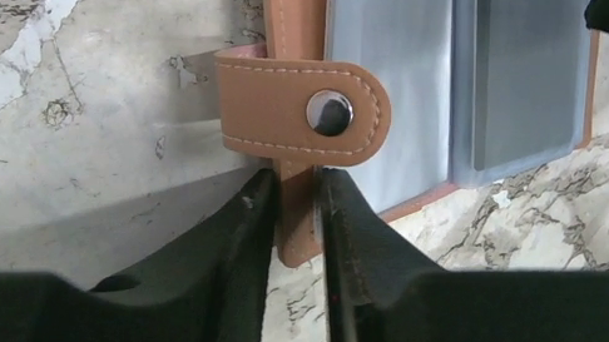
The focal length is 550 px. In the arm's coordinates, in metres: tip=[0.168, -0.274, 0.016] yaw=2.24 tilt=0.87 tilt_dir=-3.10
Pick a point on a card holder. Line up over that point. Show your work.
Card holder: at (273, 74)
Going straight down, the gripper lands at: (298, 179)
Offset right in the picture ≈ -0.012 m
Offset up in the picture ≈ 0.031 m
Picture right, in the arm's axes = (cos(yaw), sin(yaw)) = (cos(2.24), sin(2.24)) = (-0.620, 0.784)
Picture up, in the arm's axes = (-sin(yaw), cos(yaw)) = (-0.784, -0.620)
Move = offset right × picture right + offset up × picture up = -0.012 × (-0.620, 0.784) + 0.031 × (-0.784, -0.620) = (-0.017, -0.029) m
New position = tip + move = (0.168, -0.274) + (-0.017, -0.029) = (0.151, -0.303) m
Distance to move = √((-0.017)² + (-0.029)²) = 0.034 m
Lined up to begin with (within 0.02 m)? 0.034 ≥ 0.02, so no
